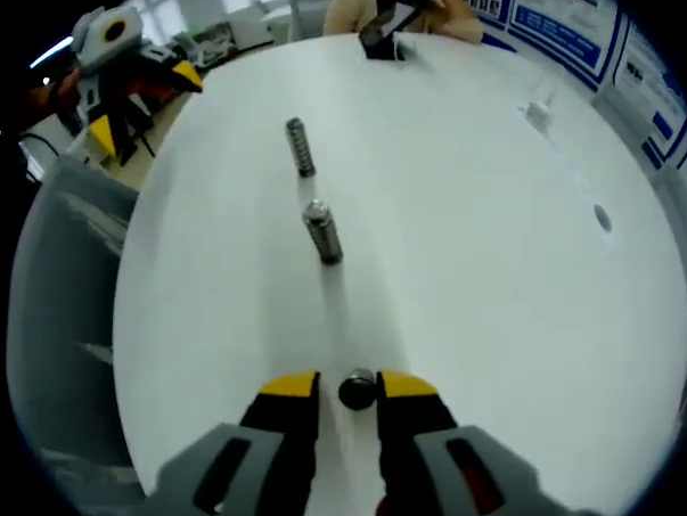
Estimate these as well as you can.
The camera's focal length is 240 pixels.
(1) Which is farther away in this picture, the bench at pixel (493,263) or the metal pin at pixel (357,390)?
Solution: the bench
